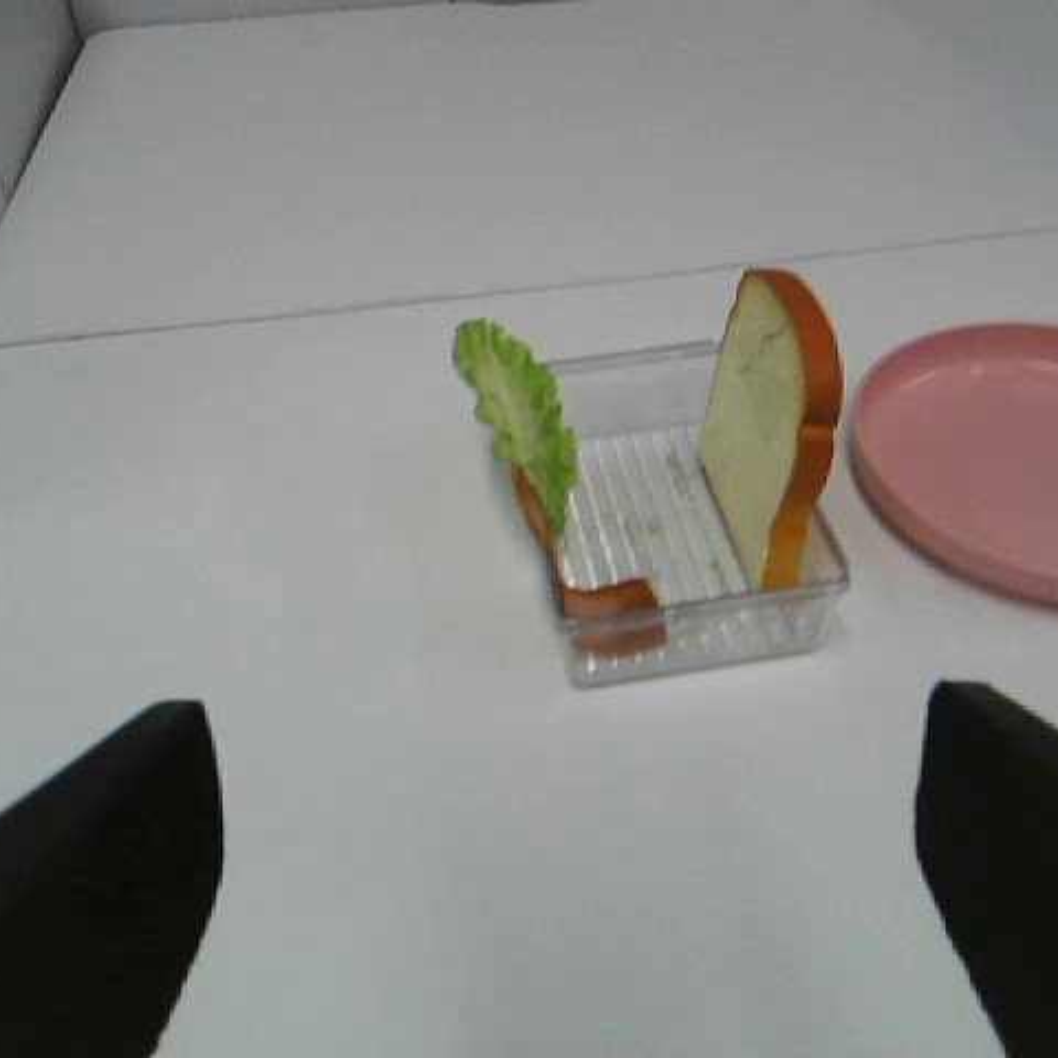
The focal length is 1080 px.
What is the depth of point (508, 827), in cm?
44.2
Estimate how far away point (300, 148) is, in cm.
92.2
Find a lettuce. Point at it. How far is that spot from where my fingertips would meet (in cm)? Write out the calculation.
Where the fingertips would meet: at (559, 766), depth ≈ 12.1 cm
Lettuce: at (516, 391), depth ≈ 56.6 cm
Ahead = object depth - fingertip depth = 56.6 - 12.1 = 44.5 cm
Right of the fingertips ≈ -2.3 cm
Down from the fingertips ≈ -7.9 cm
Distance = √(ahead² + right² + down²) = √(44.5² + (-2.3)² + (-7.9)²) = 45.3 cm
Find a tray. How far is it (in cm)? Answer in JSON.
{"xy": [644, 519], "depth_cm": 57.7}
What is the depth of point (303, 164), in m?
0.900
